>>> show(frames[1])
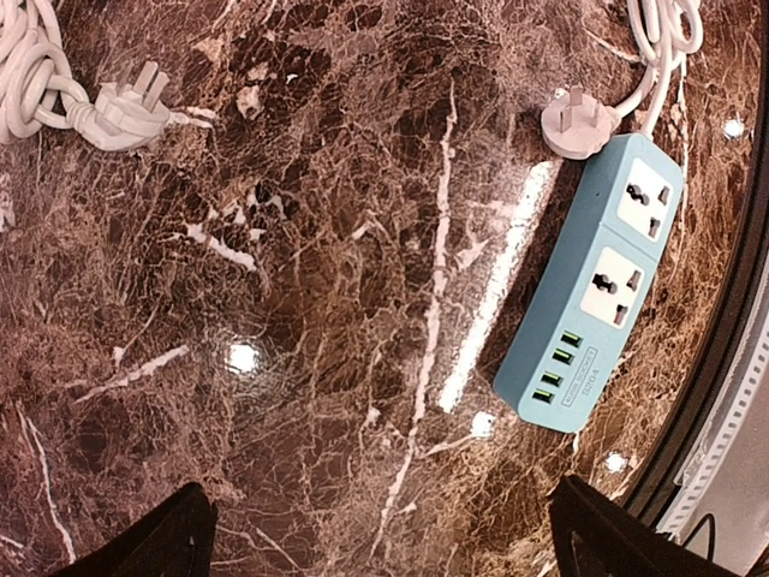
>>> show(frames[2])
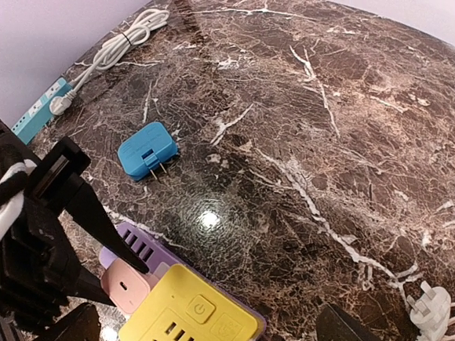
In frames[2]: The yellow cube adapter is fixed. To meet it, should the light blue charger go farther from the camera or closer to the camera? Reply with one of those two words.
Closer.
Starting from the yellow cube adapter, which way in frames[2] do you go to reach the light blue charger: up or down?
Up.
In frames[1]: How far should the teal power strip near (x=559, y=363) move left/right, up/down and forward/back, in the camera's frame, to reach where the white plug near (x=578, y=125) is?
Right: 7mm, then up: 114mm, then back: 16mm.
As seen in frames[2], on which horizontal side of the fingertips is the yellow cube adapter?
Left.
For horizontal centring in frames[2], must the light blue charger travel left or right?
Right.
